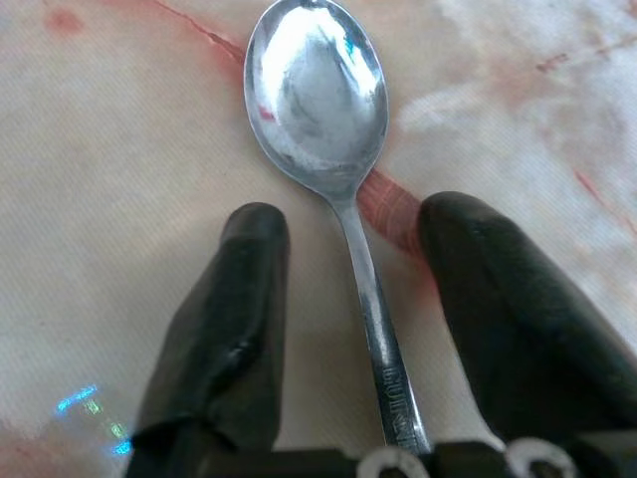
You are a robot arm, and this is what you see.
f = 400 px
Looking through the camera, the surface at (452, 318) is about 9.1 cm away.
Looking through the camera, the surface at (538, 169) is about 12.0 cm away.
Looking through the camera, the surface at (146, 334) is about 9.9 cm away.
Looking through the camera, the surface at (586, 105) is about 12.8 cm away.
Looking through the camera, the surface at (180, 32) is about 13.6 cm away.
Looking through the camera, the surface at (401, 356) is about 9.2 cm away.
